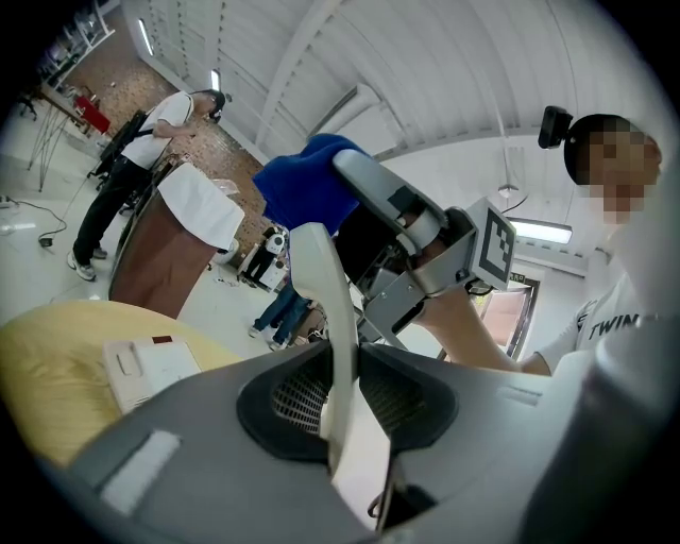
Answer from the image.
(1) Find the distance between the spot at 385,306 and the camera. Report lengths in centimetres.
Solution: 13.9 cm.
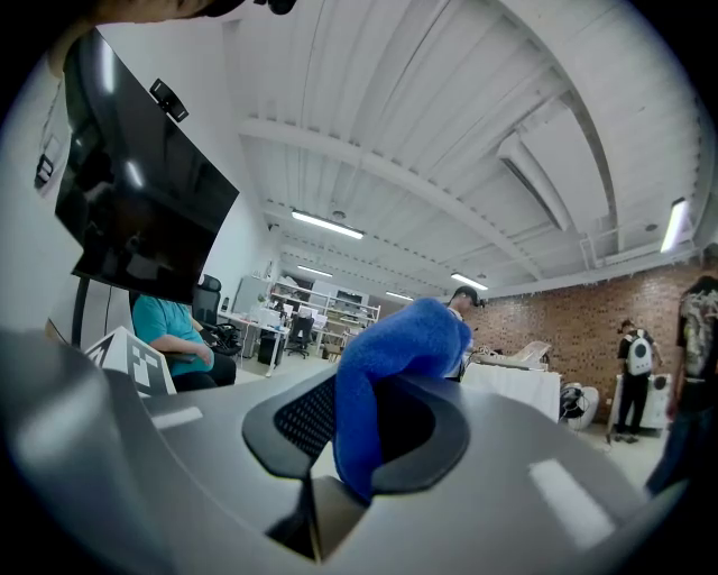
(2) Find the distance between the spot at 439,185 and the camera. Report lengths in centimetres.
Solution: 183.0 cm.
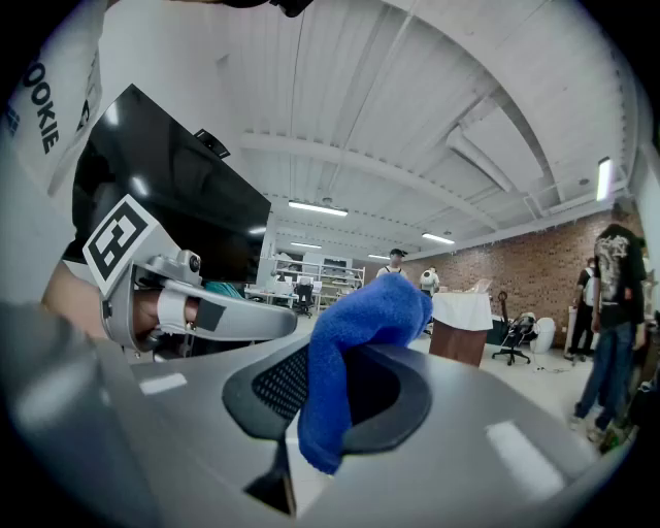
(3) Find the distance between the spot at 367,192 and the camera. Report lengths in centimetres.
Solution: 291.4 cm.
